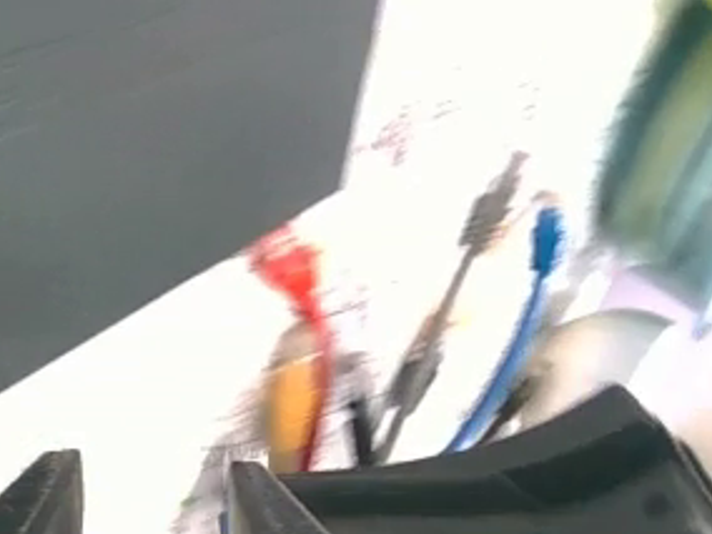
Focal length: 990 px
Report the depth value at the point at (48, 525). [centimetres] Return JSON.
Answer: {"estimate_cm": 10.5}
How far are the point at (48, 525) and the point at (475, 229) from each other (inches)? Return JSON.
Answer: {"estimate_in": 13.1}
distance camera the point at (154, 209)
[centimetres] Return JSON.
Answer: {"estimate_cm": 16.4}
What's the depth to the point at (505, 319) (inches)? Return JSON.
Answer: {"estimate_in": 21.4}
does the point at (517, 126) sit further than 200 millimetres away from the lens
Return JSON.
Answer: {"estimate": true}
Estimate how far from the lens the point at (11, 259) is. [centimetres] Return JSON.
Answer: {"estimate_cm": 13.7}
